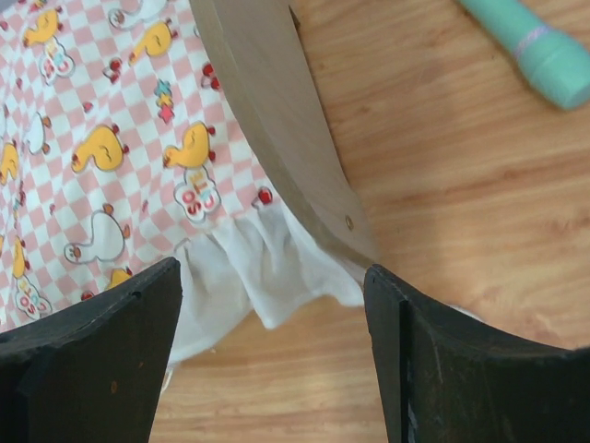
**Estimate the distance between the camera and pixel [109, 296]. Measure in metres.**
0.108 meters.

**Has pixel [378, 232] got more than 0.9 meters of space between it and the camera? (yes/no)**
No.

**distance from camera to pixel [465, 123], in metres?**
0.389 meters.

**Tell me if pixel [584, 221] is nearer to the camera than 0.19 meters. (yes/no)**
No.

**Distance of pixel [56, 235] from the lens, in metres?**
0.331 meters.

**How far apart, point to point, are pixel [378, 232] and pixel [465, 123], in metres?**
0.136 meters.

